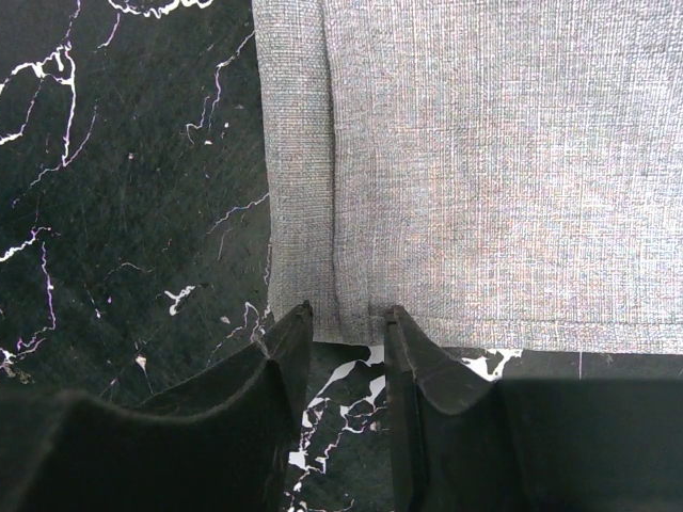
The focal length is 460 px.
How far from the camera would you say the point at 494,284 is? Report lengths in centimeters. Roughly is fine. roughly 15 cm
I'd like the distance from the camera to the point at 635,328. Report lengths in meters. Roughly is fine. roughly 0.14 m
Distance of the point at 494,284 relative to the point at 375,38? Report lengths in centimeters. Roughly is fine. roughly 8 cm
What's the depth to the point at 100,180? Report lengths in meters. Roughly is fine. roughly 0.17 m
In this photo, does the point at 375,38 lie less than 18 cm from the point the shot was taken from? yes
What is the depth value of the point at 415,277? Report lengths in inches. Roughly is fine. roughly 6 in
